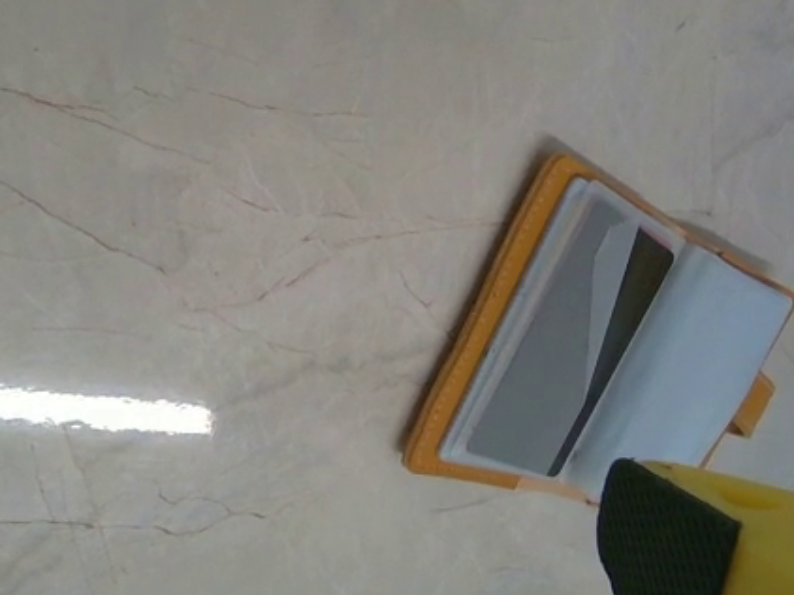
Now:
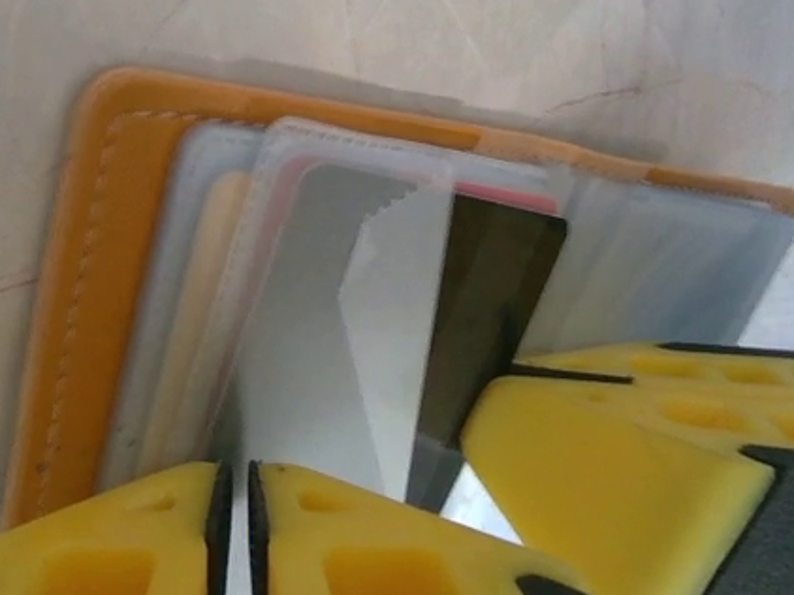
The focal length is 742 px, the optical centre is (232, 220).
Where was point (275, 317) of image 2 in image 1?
[568, 260]
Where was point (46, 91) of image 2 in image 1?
[517, 156]
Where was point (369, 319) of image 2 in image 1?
[598, 275]
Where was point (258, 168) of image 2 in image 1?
[573, 197]
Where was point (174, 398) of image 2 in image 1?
[528, 284]
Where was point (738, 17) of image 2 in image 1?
[759, 190]
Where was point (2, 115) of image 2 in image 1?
[505, 161]
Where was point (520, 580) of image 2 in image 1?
on the gripper
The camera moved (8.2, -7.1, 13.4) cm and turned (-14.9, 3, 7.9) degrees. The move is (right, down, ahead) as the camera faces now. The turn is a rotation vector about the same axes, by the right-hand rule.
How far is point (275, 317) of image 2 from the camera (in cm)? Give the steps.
Same point in image 1: (568, 260)
Lens distortion: small
Without the rotation = (568, 260) rotated by (14.9, -3, -7.9) degrees = (520, 22)
Disparity in y = 22 − 317 = -295 px
Pixels from centre = 22 − 220 = -198 px
Depth = (focal length × move down − pixels from centre × move ahead) ÷ disparity = (742 × (-7.1) − (-198) × 13.4) ÷ (-295) = (-5268.2 − (-2653.2)) ÷ (-295) = -2615 ÷ (-295) = 8.9 cm
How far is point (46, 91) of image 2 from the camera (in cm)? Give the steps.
Same point in image 1: (517, 156)
Lens distortion: small
Without the rotation = (517, 156) rotated by (14.9, -3, -7.9) degrees = (464, -83)
Disparity in x = 464 − 46 = 418 px
Pixels from centre = 464 − 232 = 232 px
Depth = (focal length × move right − pixels from centre × move ahead) ÷ disparity = (742 × 8.2 − 232 × 13.4) ÷ 418 = (6084.4 − 3108.8) ÷ 418 = 2975.6 ÷ 418 = 7.1 cm
